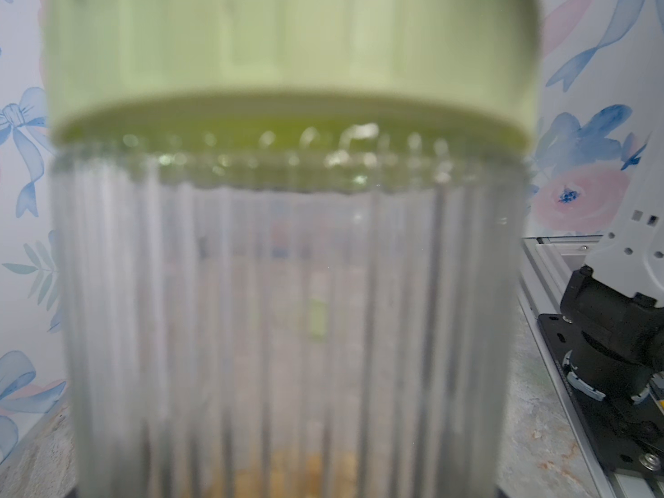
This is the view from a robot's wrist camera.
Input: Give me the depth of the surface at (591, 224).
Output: Around 63.7 centimetres.
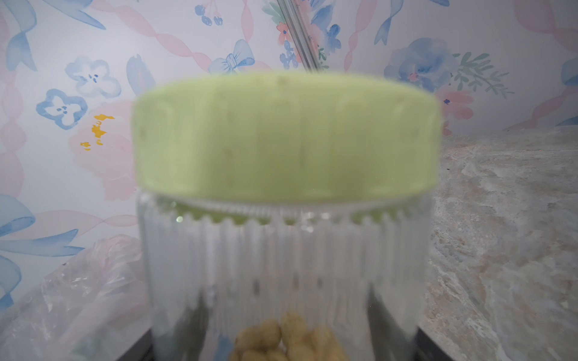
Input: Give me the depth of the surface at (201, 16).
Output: Around 47.7 centimetres.
